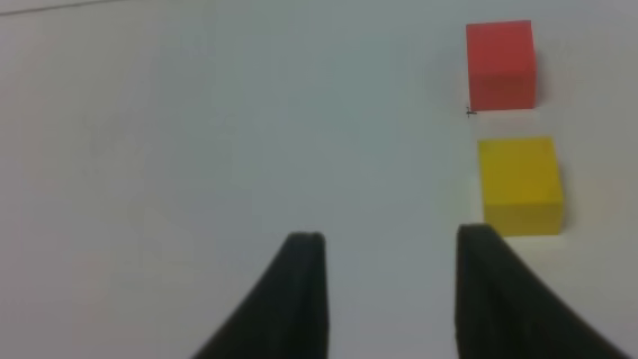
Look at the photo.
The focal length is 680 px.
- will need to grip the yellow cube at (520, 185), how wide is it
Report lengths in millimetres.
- 41 mm
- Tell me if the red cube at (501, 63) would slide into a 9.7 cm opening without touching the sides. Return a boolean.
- true
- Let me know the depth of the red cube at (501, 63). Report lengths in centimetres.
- 40.8 cm
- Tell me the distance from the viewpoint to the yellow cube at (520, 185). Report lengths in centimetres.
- 35.9 cm
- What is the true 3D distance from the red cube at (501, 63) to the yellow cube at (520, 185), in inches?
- 3.2 in
